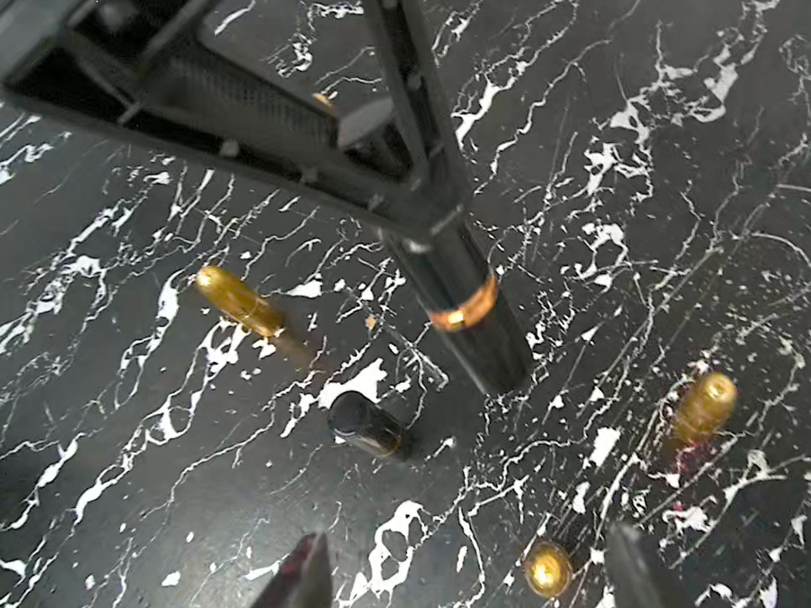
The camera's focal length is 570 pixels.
**With 100 millimeters more along my pointing direction, would I still be short of the lipstick? (yes/no)**
no

**The lipstick is the target. How far do I shift sideways and vertically to align? Measure in mm.**
left: 1; up: 11

